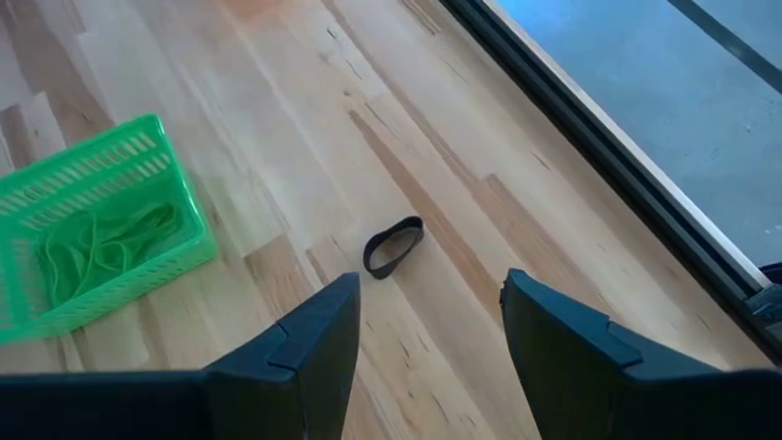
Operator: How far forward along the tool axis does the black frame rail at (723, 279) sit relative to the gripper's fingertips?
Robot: about 14.7 centimeters
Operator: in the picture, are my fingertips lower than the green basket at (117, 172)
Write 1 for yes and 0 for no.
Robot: 1
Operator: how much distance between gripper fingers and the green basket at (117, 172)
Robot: about 30.6 centimeters
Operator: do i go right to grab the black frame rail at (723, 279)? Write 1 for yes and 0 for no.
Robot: 1
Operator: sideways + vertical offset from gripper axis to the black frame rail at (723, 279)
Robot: right by 21.5 centimeters / down by 7.9 centimeters
